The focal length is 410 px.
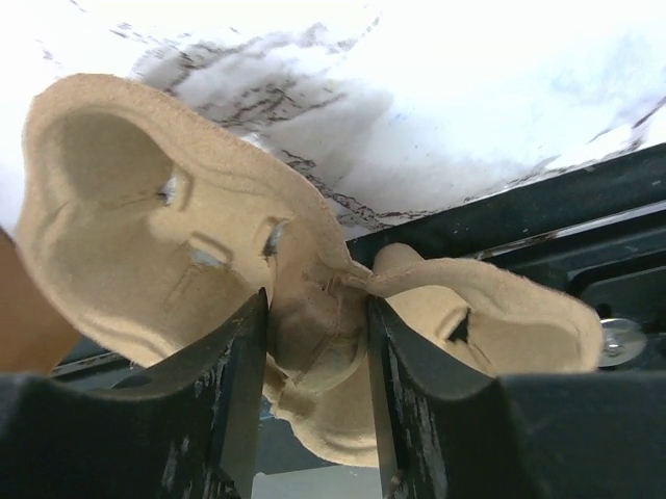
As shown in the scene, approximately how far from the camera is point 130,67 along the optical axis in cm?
13.9

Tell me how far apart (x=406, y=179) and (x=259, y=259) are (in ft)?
0.235

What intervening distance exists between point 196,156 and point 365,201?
70 millimetres

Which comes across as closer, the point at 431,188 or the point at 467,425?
the point at 467,425

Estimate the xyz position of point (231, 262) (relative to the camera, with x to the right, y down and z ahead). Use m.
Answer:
(-0.046, 0.005, 0.182)

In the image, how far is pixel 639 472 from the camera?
0.095ft

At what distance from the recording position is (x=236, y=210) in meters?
0.166

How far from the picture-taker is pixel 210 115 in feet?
0.482

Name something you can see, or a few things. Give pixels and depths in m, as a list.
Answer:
- brown pulp cup carrier (156, 229): 0.170 m
- black rail (583, 250): 0.166 m

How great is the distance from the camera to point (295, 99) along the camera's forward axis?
0.461 feet

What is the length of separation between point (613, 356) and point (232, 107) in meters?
0.199

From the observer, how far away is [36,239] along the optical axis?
133mm

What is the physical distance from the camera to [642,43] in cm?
12.2

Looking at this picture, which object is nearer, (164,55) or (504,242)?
(164,55)

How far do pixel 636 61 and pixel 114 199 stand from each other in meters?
0.180

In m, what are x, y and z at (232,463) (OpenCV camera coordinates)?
(-0.022, 0.045, 0.086)

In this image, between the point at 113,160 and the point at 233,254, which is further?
the point at 233,254

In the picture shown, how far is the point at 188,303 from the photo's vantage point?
6.73 inches
